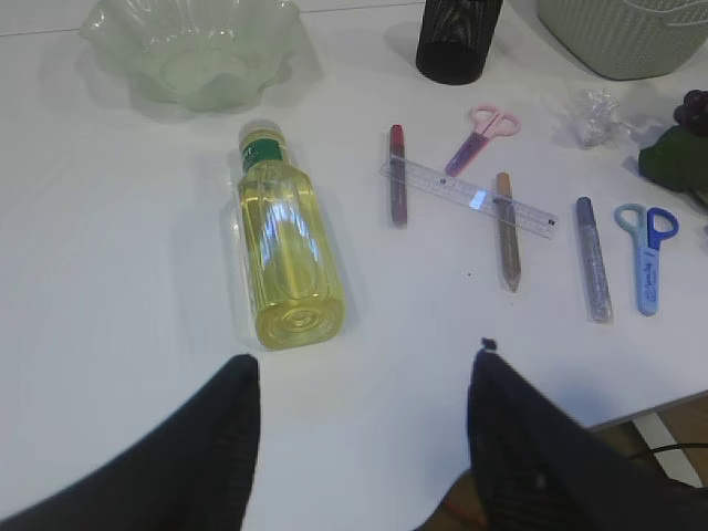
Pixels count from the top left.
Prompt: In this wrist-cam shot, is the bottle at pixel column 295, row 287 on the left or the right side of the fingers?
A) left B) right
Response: A) left

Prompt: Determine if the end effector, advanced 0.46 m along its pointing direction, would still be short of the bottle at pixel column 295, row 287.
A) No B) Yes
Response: A) No

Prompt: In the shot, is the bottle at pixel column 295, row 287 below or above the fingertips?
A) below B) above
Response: B) above

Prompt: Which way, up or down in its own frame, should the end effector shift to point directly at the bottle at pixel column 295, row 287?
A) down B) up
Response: A) down

